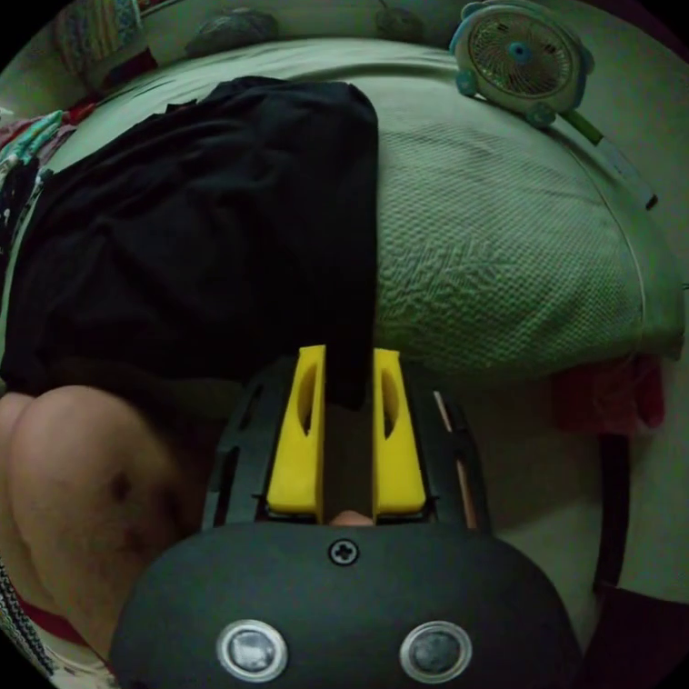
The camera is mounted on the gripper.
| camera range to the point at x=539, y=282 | 0.23 m. |
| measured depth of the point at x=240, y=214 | 0.21 m. |
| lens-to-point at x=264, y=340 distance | 0.20 m. |
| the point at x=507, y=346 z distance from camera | 0.23 m. |
